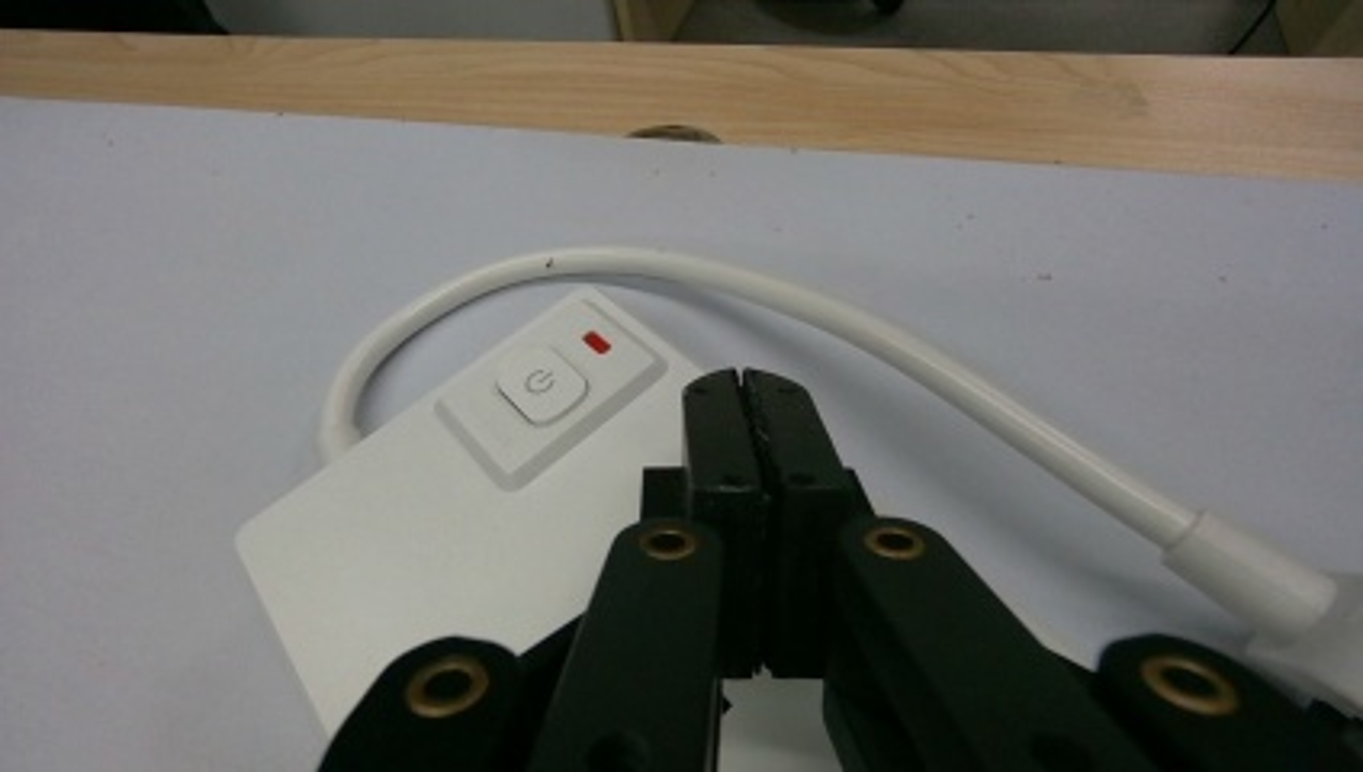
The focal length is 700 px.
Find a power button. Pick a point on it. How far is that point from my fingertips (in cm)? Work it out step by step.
Where the fingertips would meet: pixel (735, 426), depth ≈ 11.2 cm
Power button: pixel (541, 384), depth ≈ 13.3 cm
Ahead = object depth - fingertip depth = 13.3 - 11.2 = 2.1 cm
Right of the fingertips ≈ -3.5 cm
Down from the fingertips ≈ -0.7 cm
Total distance = √(ahead² + right² + down²) = √(2.1² + (-3.5)² + (-0.7)²) = 4.1 cm
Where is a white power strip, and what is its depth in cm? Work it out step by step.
Position in the image: (442, 538)
Opposite edges: (290, 654), (697, 367)
Apparent span = √((697 - 290)² + (654 - 367)²) = 498 px
Real span ≈ 8.3 cm
Depth = focal length × real span / apparent span = 700 × 8.3 / 498 = 11.7 cm
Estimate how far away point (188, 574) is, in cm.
15.0
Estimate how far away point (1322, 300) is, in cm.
15.2
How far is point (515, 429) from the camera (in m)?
0.129
